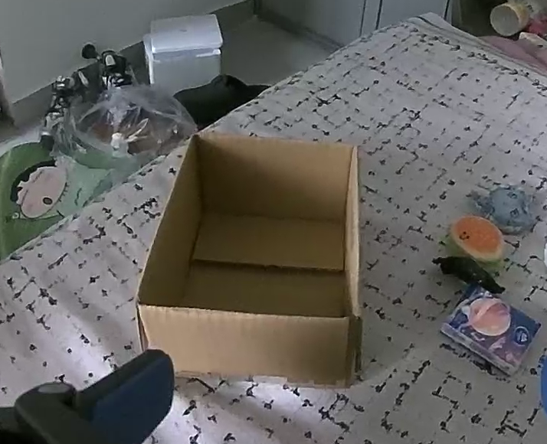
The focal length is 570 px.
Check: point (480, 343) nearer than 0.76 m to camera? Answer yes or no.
yes
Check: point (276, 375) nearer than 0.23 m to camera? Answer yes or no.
no
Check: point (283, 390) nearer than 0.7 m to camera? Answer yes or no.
yes
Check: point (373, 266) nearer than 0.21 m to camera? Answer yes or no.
no
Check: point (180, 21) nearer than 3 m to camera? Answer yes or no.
yes
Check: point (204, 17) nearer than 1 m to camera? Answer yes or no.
no
